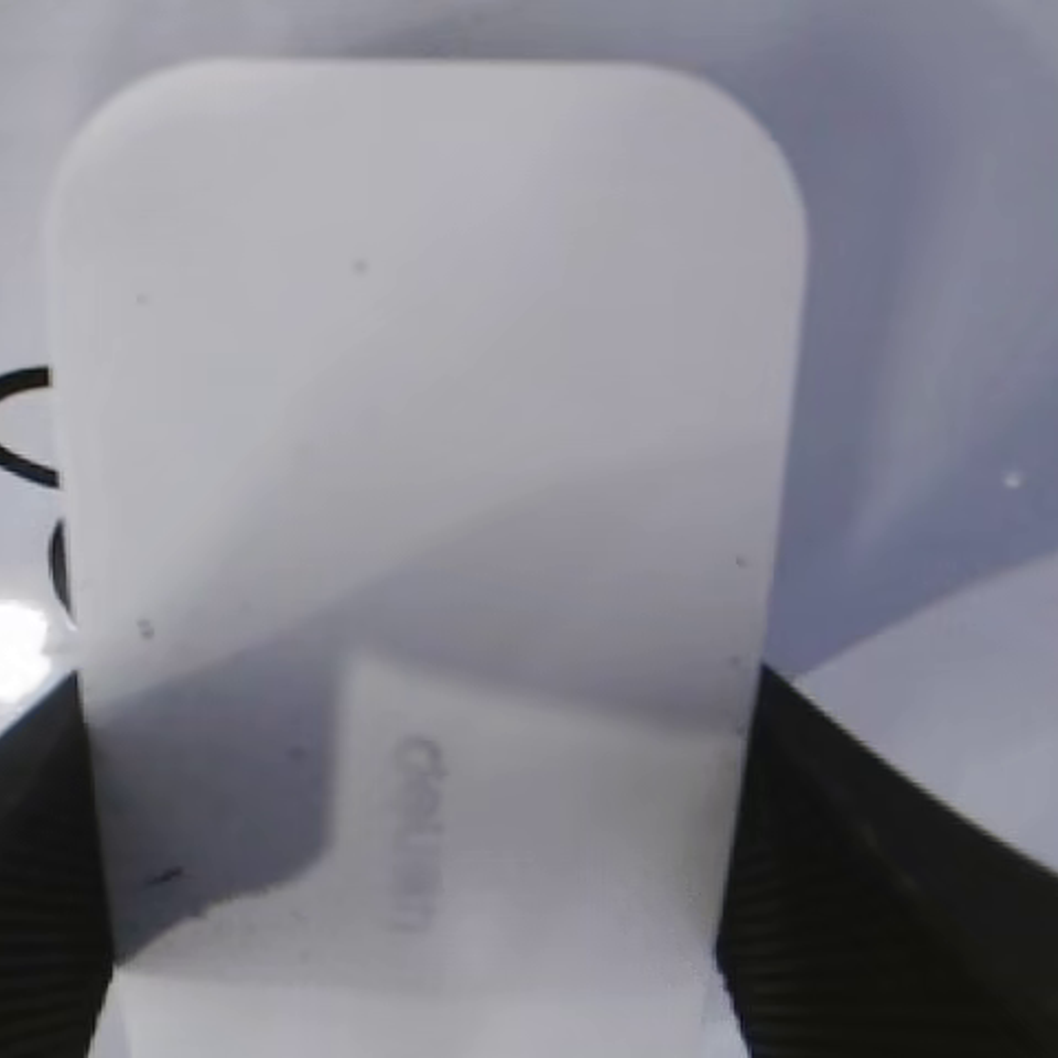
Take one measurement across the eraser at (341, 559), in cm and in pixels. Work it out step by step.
Real span ≈ 6.2 cm
Edge pixels: (69, 559), (772, 559)
Span in pixels = 772 − 69 = 703 px
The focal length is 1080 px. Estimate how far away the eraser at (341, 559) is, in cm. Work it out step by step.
Depth = focal length × real span / span in pixels = 1080 × 6.2 / 703 = 9.5 cm
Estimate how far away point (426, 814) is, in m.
0.103
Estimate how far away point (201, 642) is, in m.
0.097
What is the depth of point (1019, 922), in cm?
7.0
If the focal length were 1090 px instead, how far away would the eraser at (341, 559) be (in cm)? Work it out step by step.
Depth = focal length × real span / span in pixels = 1090 × 6.2 / 703 = 9.6 cm
